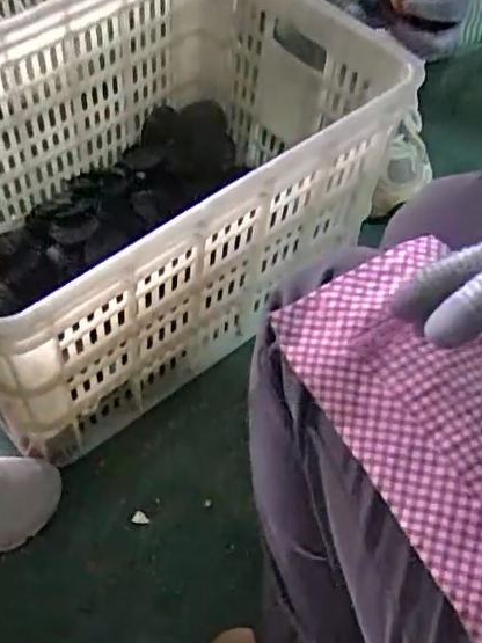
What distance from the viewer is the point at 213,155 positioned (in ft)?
3.625

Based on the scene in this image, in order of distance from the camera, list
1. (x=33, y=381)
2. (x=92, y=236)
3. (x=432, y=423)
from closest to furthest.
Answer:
1. (x=432, y=423)
2. (x=33, y=381)
3. (x=92, y=236)

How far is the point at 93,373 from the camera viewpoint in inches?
27.07

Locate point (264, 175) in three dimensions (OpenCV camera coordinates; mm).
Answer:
(20, -135, 655)

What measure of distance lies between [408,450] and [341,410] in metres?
0.045

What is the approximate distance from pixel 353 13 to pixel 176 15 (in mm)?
252

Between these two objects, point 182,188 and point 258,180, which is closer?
point 258,180

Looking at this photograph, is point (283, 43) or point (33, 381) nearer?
point (33, 381)

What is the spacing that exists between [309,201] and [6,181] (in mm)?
426

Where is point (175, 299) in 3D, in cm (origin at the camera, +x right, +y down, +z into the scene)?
(-6.9, -2.2, 71.3)

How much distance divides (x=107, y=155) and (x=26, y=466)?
52.1 centimetres

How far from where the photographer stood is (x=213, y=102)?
3.598ft

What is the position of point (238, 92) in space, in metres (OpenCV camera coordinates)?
(-0.007, -0.335, 1.038)

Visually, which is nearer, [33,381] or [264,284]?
[33,381]

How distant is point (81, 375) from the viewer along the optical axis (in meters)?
0.673

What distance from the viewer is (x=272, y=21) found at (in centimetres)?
94.4

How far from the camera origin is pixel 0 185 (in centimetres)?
92.6

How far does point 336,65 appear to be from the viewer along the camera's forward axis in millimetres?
860

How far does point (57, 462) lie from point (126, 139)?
0.525 metres

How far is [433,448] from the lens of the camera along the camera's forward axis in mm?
397

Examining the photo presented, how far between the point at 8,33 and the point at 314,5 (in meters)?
0.368

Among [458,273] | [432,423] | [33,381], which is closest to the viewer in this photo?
[458,273]

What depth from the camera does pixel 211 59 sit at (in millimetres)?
1065
